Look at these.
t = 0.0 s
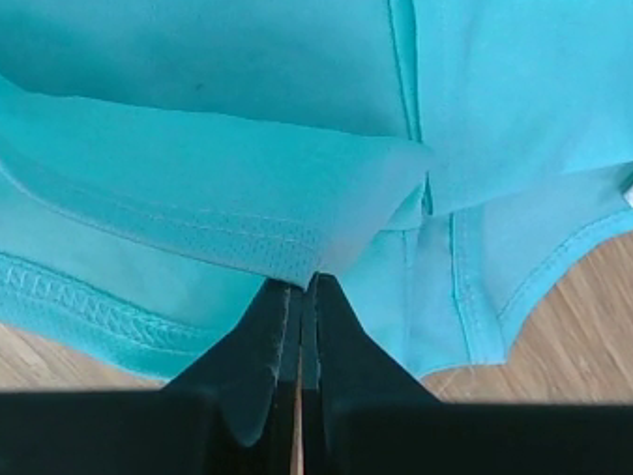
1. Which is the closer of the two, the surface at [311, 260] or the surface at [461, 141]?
It's the surface at [311, 260].
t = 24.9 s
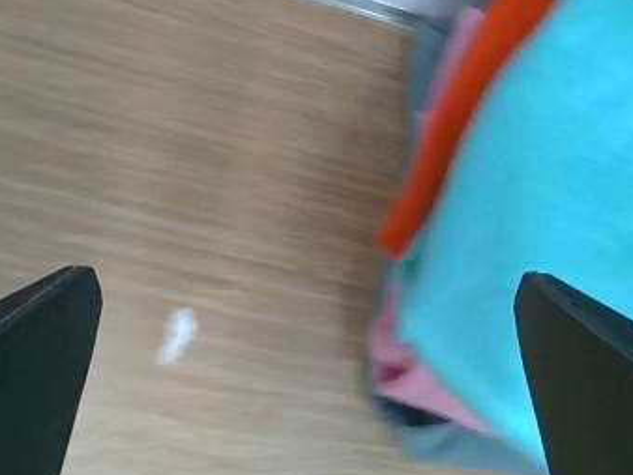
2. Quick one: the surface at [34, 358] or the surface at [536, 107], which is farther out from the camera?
The surface at [536, 107], I'd say.
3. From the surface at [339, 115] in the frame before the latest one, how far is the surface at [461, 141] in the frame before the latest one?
It's about 1.8 inches.
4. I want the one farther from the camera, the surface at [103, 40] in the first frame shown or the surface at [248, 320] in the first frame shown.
Looks like the surface at [103, 40] in the first frame shown.
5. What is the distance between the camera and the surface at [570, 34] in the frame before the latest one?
It's about 10.5 inches away.
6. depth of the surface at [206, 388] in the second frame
Around 14.7 inches.
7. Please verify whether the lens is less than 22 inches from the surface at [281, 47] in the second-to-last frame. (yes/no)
Yes.
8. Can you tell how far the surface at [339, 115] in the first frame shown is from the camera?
I'd estimate 9.8 inches.
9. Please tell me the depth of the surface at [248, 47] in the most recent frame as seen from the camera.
Depth: 15.1 inches.
